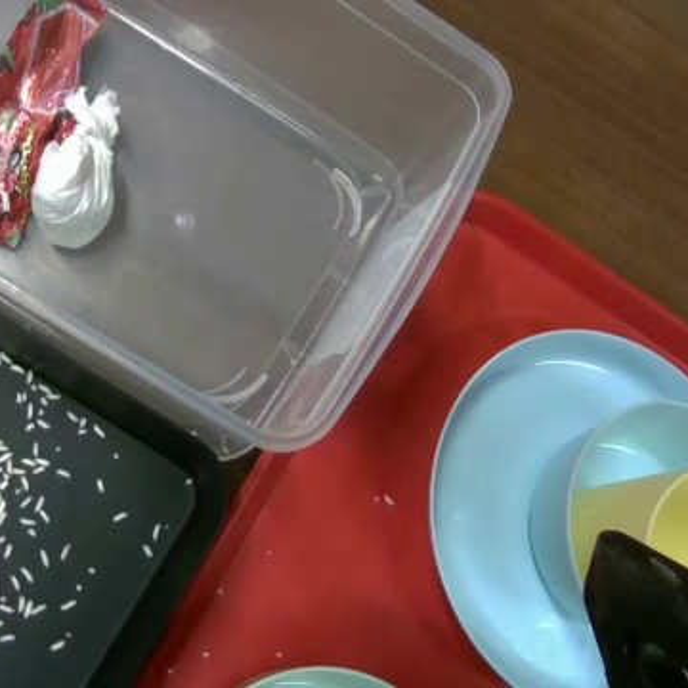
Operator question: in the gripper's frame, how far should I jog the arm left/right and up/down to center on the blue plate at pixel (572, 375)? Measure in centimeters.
Right by 15.1 cm and down by 8.9 cm

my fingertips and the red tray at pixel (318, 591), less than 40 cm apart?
Yes

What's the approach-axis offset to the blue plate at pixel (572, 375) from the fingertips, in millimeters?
221 mm

